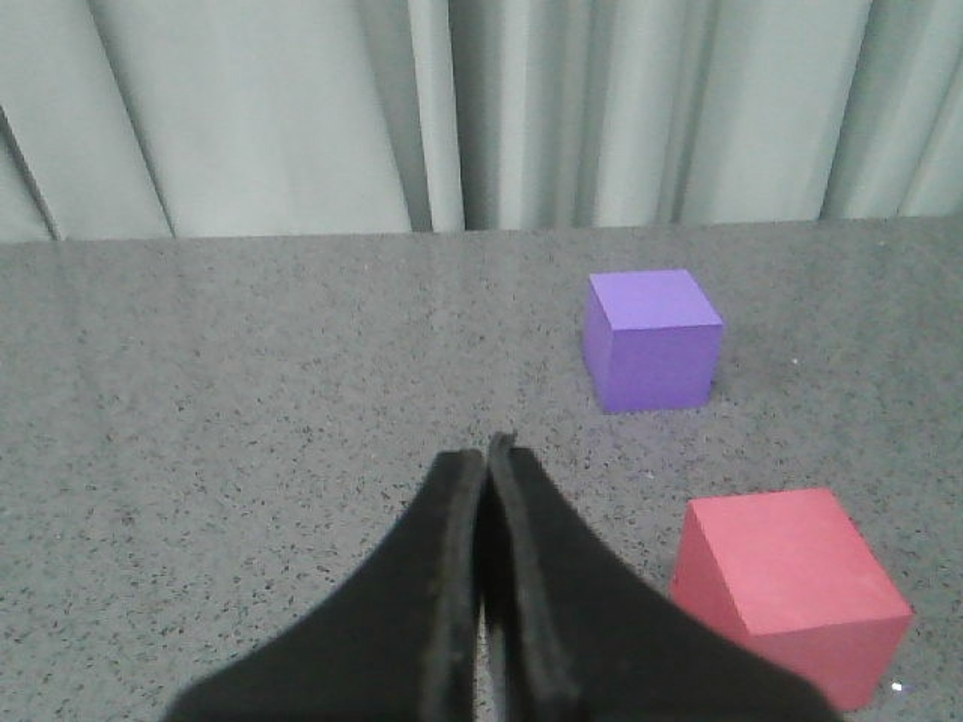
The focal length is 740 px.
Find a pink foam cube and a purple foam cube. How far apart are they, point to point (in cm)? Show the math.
Pink foam cube: pixel (777, 570), depth: about 26.7 cm
Purple foam cube: pixel (653, 327), depth: about 39.7 cm
Gap in the image plane: about 8.9 cm
Depth gap = 39.7 - 26.7 = 13.0 cm
Distance = sqrt(gap in the image plane^2 + depth gap^2) = sqrt(8.9^2 + 13.0^2) = 15.8 cm
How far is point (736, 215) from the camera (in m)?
0.645
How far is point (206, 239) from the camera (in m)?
0.611
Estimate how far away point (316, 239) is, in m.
0.611
